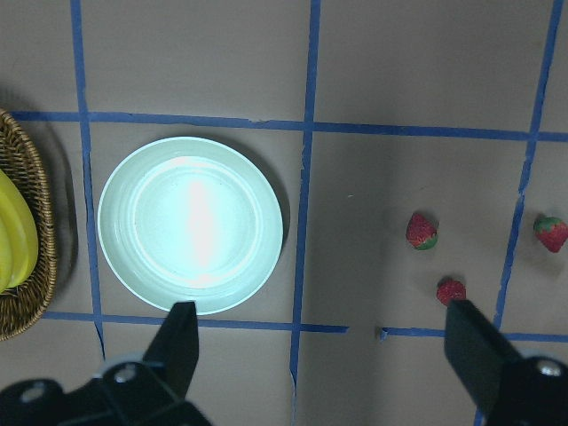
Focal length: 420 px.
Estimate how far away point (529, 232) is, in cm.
46.6
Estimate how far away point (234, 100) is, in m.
0.432
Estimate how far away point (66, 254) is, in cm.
47.7
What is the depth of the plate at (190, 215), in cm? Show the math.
Actual size ≈ 19.8 cm
Edge pixels: (98, 214), (282, 234)
Size in pixels = √((282 - 98)² + (234 - 214)²) = 185 px
Distance = focal length · actual size / size in pixels = 420 · 19.8 / 185 = 45.0 cm
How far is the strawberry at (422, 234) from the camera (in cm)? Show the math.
Actual size ≈ 3.7 cm
Edge pixels: (409, 221), (433, 246)
Size in pixels = √((433 - 409)² + (246 - 221)²) = 35 px
Distance = focal length · actual size / size in pixels = 420 · 3.7 / 35 = 44.4 cm
